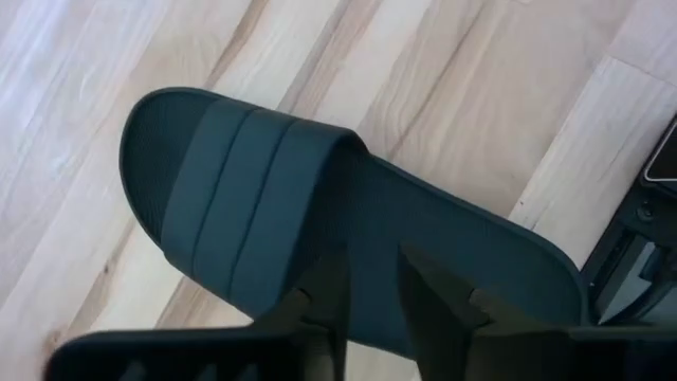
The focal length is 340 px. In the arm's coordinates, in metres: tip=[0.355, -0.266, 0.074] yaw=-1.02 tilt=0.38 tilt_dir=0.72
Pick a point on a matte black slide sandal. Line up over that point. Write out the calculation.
Matte black slide sandal: pixel (317, 243)
Spot straight below the gripper: (370, 239)
Error right in the picture ~ -0.022 m
Error up in the picture ~ -0.001 m
Picture right, in the arm's axes = (cos(yaw), sin(yaw)) = (cos(-1.02), sin(-1.02)) = (0.523, -0.852)
Picture up, in the arm's axes = (-sin(yaw), cos(yaw)) = (0.852, 0.523)
Move = error right * picture right + error up * picture up = -0.022 * (0.523, -0.852) + (-0.001) * (0.852, 0.523) = (-0.012, 0.018) m
Goal = tip + move = (0.355, -0.266) + (-0.012, 0.018) = (0.343, -0.248) m
Distance to move = sqrt((-0.012)**2 + 0.018**2) = 0.022 m
Already lined up (within 0.02 m)? 0.022 >= 0.02, so no
